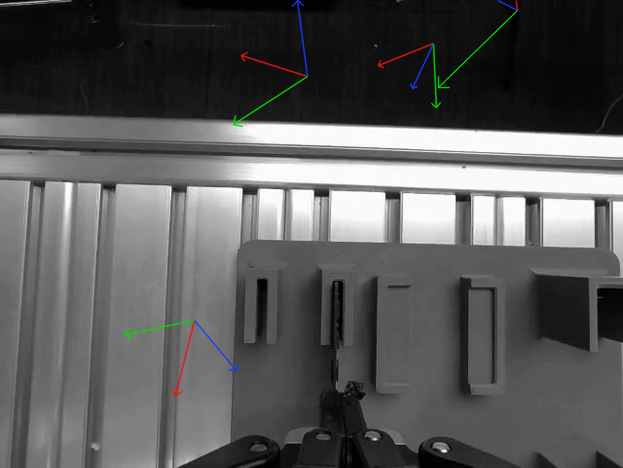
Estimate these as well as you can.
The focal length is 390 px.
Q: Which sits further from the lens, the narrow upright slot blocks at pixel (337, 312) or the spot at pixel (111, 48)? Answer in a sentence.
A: Comparing the spot at pixel (111, 48) with the narrow upright slot blocks at pixel (337, 312), the object at greater depth is the spot at pixel (111, 48).
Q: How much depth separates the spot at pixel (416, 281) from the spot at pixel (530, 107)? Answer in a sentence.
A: The spot at pixel (530, 107) sits deeper in the scene than the spot at pixel (416, 281), by 82.8 centimetres.
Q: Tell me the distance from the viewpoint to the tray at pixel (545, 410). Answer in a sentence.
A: From the look of it, the tray at pixel (545, 410) is 20.3 centimetres from the camera.
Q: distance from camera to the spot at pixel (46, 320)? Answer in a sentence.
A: The distance from the camera to the spot at pixel (46, 320) comes out to 20.8 centimetres.
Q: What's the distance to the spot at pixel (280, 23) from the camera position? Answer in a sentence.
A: The distance from the camera to the spot at pixel (280, 23) is 103.0 centimetres.
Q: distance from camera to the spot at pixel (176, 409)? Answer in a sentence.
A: The spot at pixel (176, 409) lies at roughly 20.7 centimetres from the camera.
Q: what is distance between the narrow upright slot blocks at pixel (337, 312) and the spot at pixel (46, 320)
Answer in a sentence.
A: The segment joining the narrow upright slot blocks at pixel (337, 312) and the spot at pixel (46, 320) has a length of 15.8 centimetres.
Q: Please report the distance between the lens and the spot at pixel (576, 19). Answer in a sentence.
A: The distance from the camera to the spot at pixel (576, 19) comes out to 105.5 centimetres.
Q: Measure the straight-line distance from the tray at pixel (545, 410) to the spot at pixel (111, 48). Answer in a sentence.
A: The vector from the tray at pixel (545, 410) to the spot at pixel (111, 48) has a length of 121.0 centimetres.
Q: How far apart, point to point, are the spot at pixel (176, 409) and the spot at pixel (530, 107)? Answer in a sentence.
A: The straight-line distance between the spot at pixel (176, 409) and the spot at pixel (530, 107) is 115.1 centimetres.
